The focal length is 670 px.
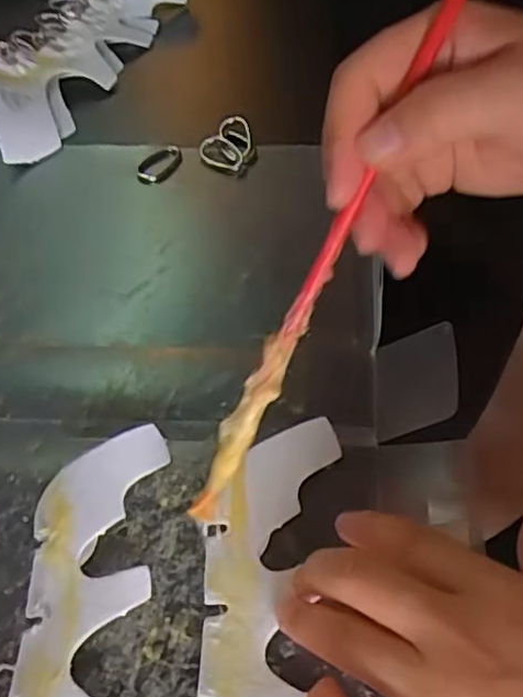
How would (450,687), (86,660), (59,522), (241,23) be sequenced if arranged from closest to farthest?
(450,687) < (86,660) < (59,522) < (241,23)

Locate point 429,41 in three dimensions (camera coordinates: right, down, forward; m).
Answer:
(0.056, -0.101, 0.227)

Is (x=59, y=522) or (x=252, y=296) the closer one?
(x=59, y=522)

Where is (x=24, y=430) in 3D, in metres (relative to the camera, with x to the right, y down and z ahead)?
(-0.113, 0.040, 0.324)

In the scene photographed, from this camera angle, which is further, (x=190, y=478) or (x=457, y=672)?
(x=190, y=478)

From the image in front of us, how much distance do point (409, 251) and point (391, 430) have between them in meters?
0.094

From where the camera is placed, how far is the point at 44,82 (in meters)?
0.467

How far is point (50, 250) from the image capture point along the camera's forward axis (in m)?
0.400

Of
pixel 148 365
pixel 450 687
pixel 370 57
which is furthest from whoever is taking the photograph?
pixel 148 365

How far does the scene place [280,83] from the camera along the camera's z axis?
595 millimetres

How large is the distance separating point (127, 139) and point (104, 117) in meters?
0.029

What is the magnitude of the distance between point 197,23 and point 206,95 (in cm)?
6.4

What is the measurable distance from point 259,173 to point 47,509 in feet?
0.806

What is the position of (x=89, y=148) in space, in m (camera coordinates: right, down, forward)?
(-0.112, -0.130, 0.454)

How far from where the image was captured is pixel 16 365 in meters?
0.350

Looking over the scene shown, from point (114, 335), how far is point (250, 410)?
12.9cm

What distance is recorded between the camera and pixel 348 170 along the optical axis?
0.231 meters

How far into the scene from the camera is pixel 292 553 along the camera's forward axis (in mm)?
276

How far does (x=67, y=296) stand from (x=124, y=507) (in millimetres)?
141

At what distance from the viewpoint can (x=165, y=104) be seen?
1.687 ft

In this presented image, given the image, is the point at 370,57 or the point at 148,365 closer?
the point at 370,57

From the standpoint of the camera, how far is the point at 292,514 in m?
0.285

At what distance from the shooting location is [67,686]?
24.4 centimetres
